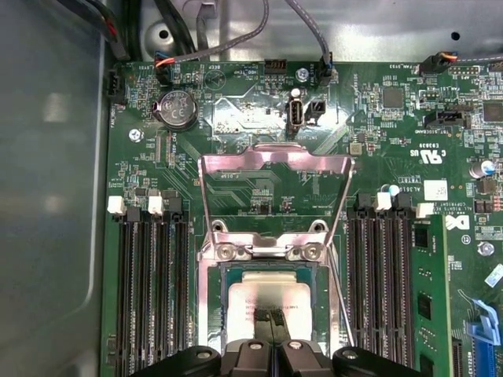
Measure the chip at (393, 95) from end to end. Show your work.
True span ≈ 1.1 cm
Edges: (393, 87), (393, 107)
Apparent span = 107 - 87 = 20 px
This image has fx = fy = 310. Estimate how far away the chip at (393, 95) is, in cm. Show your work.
Depth = focal length × true span / apparent span = 310 × 1.1 / 20 = 17.1 cm
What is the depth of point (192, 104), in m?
0.172
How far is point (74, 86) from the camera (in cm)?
14.7
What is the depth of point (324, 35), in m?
0.194
